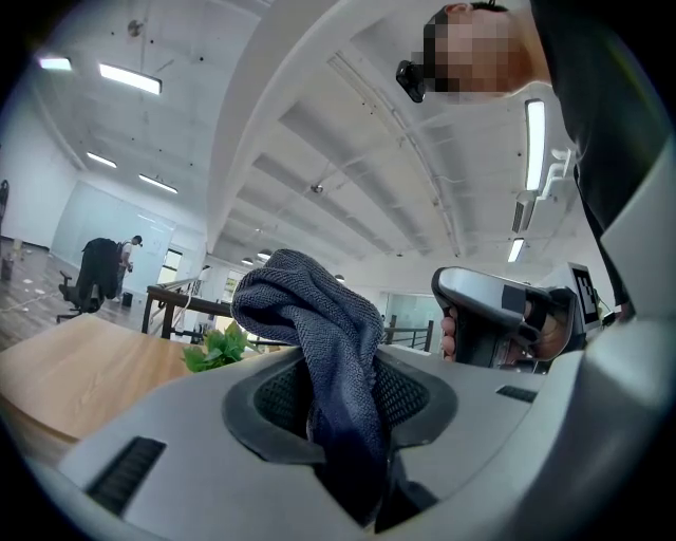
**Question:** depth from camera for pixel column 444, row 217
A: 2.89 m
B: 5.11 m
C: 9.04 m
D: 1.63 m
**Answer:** A

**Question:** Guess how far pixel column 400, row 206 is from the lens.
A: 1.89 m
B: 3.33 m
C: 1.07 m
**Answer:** B

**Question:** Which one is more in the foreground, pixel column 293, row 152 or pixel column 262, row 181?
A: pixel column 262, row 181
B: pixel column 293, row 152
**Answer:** B

